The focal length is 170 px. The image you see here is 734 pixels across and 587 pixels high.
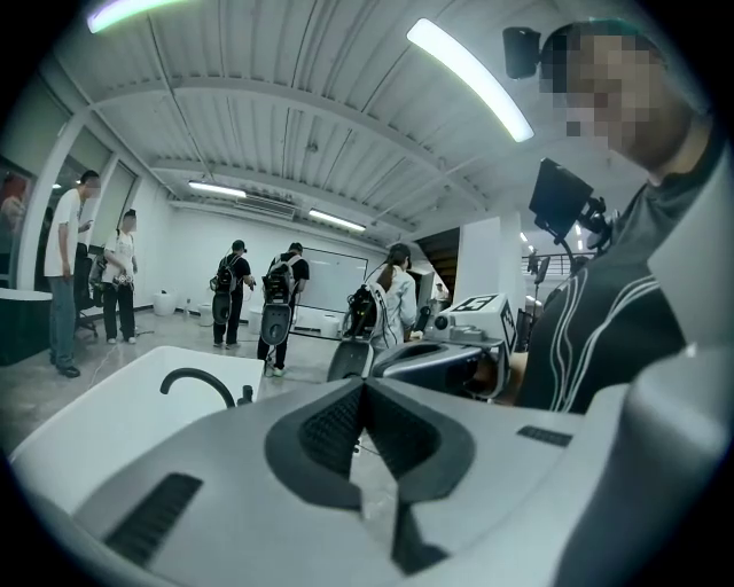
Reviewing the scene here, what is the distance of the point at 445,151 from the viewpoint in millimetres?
1501

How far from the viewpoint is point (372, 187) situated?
8.157 ft

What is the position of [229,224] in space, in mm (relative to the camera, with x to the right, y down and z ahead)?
(-3080, -1600, 3202)

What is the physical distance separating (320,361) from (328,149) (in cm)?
294.1

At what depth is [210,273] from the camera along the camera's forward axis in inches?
121.15

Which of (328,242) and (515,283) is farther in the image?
(328,242)

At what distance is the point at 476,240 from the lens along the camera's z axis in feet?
7.986

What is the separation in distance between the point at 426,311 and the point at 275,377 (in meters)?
2.425

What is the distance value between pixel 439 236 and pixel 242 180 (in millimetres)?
3860

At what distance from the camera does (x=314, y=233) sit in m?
3.903

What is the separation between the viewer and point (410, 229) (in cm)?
345.4

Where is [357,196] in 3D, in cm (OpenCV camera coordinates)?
(-13.6, -173.6, 283.3)

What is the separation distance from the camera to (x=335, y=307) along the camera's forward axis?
2540 mm

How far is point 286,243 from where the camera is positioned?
12.330ft

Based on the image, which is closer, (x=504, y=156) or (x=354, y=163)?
(x=504, y=156)

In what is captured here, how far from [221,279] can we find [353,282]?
1.891 metres

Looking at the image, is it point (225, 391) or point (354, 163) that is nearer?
point (225, 391)

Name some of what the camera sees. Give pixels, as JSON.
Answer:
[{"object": "tub", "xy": [103, 397]}]
